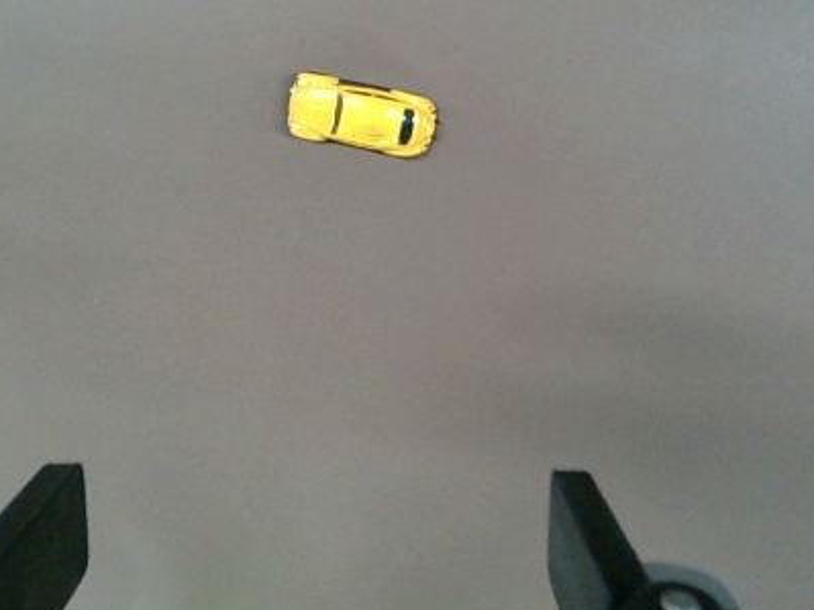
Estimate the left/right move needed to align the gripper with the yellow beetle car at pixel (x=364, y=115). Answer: Right: 0.6 centimetres.
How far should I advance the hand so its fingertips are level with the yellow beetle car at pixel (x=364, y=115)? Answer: 40.1 centimetres.
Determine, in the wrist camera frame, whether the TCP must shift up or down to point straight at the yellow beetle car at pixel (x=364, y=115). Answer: Up.
